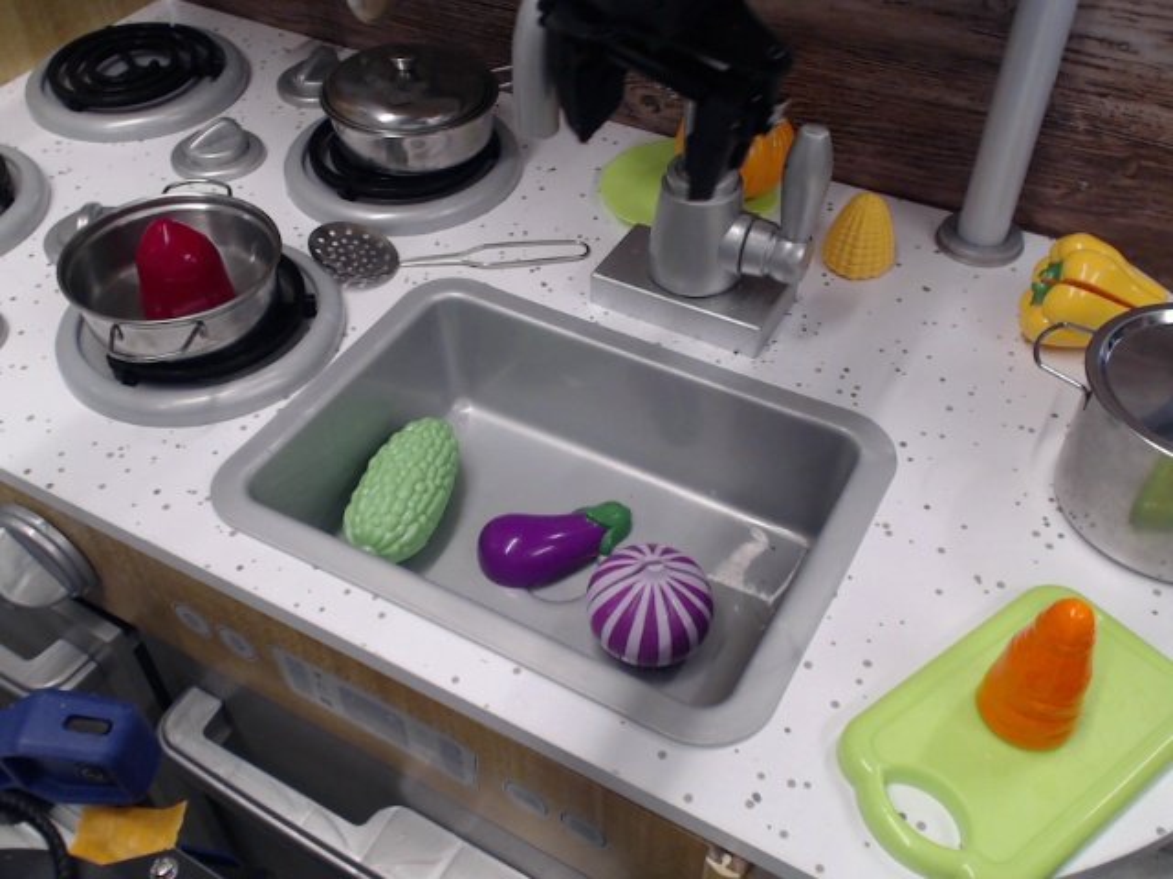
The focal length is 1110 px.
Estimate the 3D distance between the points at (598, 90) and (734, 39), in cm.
7.5
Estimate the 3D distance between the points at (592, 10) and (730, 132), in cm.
7.2
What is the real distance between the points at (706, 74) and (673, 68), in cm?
1.2
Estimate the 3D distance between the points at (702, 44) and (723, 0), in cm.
2.2
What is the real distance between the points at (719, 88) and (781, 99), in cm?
2.1
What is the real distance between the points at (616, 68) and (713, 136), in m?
0.068
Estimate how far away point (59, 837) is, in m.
0.268
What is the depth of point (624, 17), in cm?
36.7
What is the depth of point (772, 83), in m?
0.359
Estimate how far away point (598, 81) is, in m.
0.416
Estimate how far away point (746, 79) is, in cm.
36.5
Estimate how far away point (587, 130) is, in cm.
42.9
